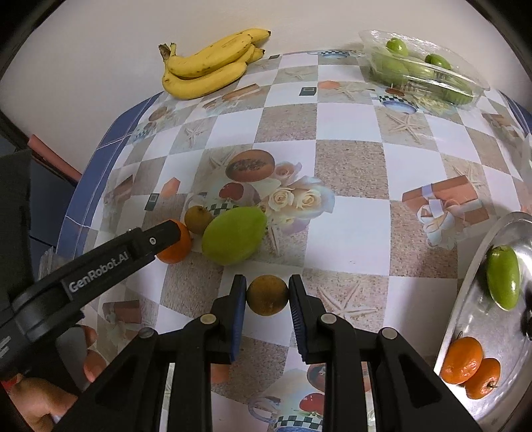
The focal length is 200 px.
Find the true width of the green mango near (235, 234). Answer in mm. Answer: That'd be about 45 mm.
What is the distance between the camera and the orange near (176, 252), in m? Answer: 0.16 m from the camera.
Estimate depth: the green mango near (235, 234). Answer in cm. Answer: Maybe 14 cm.
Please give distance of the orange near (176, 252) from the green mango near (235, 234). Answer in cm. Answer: The distance is about 6 cm.
